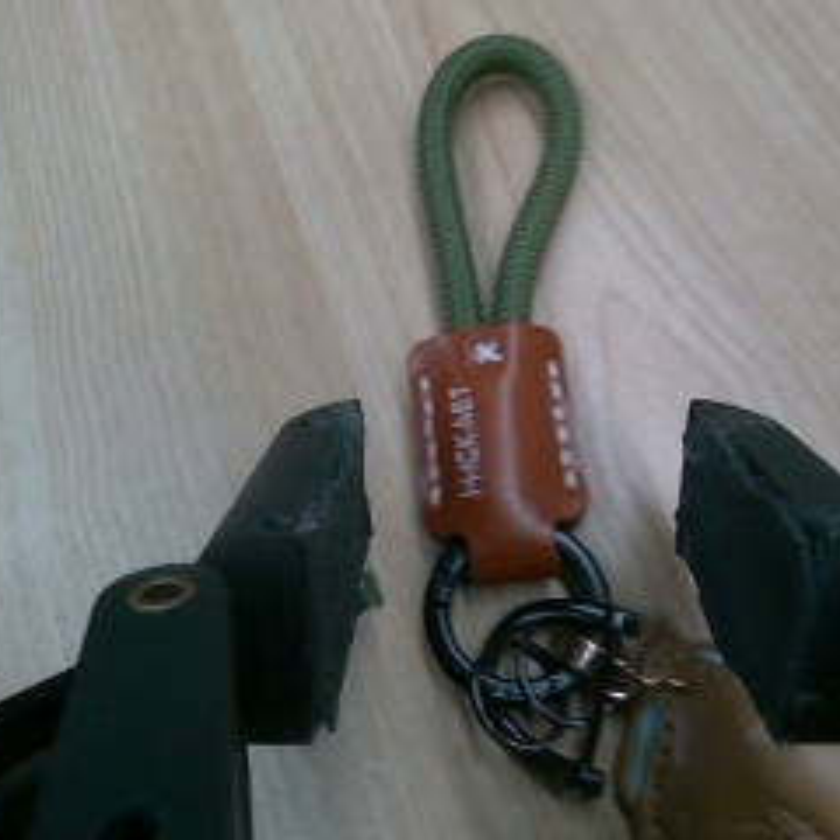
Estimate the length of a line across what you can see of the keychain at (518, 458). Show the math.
Physical size ≈ 12.8 cm
Edge pixels: (445, 62), (581, 795)
Apparent size = √((581 - 445)² + (795 - 62)²) = 746 px
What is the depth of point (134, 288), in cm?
14.3
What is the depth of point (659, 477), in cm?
12.2
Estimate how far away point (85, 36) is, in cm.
16.8
